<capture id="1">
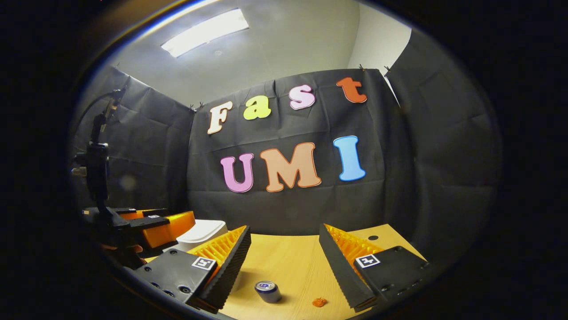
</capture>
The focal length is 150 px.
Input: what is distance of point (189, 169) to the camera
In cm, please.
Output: About 118.9 cm.
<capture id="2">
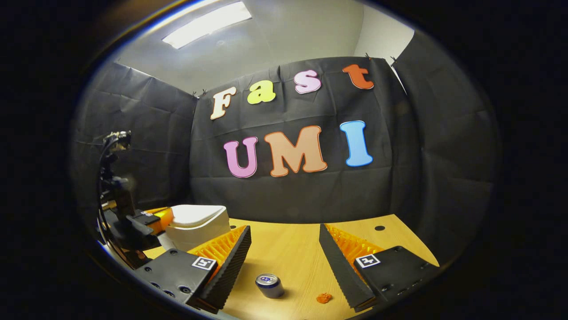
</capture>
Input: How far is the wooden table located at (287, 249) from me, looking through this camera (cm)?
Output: About 52.3 cm.
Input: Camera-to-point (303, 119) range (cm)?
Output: About 83.6 cm.
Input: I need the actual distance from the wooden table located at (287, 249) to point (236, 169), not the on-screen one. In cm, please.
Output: About 68.9 cm.
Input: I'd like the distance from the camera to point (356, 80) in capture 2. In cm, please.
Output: About 71.7 cm.
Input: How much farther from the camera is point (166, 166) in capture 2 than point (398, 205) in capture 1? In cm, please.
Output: 29.8 cm.
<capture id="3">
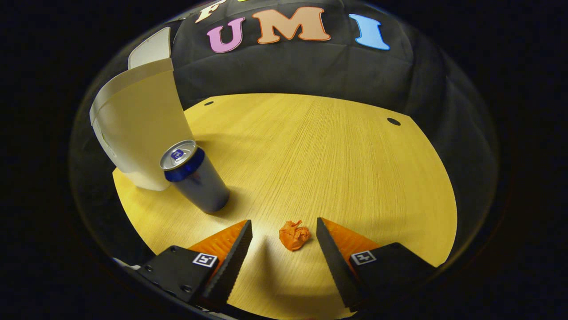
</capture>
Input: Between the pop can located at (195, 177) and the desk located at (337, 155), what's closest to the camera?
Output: The pop can.
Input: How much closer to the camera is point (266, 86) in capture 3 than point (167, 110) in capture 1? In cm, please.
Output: 31.6 cm.
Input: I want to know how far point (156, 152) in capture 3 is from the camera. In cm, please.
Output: About 19.5 cm.
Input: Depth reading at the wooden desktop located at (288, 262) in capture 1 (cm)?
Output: About 51.1 cm.
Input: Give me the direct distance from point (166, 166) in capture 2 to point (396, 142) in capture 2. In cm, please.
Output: About 164.0 cm.
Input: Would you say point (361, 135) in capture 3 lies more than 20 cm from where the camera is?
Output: Yes.
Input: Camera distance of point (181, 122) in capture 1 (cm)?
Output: About 114.0 cm.
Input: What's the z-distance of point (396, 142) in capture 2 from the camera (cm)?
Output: About 62.5 cm.
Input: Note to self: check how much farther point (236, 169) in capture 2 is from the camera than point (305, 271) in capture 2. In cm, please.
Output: About 61.6 cm.
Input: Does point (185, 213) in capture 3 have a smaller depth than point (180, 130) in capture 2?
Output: Yes.
